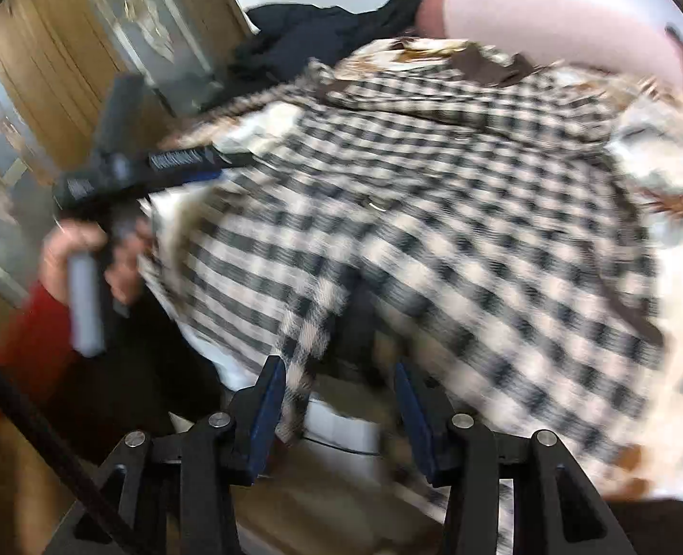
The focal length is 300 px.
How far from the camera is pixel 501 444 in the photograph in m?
0.06

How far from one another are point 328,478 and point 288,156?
0.52 metres

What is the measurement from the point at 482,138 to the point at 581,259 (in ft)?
0.56

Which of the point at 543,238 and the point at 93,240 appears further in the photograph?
the point at 543,238

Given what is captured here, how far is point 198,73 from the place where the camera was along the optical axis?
2.979ft

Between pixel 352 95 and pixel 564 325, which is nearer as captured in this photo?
pixel 564 325

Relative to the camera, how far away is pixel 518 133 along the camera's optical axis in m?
0.25

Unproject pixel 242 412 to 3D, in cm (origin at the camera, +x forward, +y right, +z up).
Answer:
(7.7, -2.9, -4.0)

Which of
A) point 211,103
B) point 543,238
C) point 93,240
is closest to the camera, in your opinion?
point 93,240

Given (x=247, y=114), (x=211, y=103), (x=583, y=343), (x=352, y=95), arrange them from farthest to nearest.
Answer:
(x=211, y=103)
(x=247, y=114)
(x=352, y=95)
(x=583, y=343)

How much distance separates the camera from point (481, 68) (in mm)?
363

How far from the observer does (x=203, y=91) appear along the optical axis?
963 millimetres

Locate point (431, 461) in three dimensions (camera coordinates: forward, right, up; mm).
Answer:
(62, 23, -47)

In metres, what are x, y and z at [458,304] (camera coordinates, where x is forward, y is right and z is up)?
(0.157, 0.066, -0.015)

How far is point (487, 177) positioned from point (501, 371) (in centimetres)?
17.2

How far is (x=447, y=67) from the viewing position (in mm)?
373

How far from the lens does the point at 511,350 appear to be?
0.452 ft

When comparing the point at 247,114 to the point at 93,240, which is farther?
the point at 247,114

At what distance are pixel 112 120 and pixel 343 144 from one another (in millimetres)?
240

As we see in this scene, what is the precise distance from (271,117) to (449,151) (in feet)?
0.97

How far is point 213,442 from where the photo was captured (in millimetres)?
61

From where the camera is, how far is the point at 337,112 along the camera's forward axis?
350mm

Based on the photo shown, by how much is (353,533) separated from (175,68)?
5.002ft
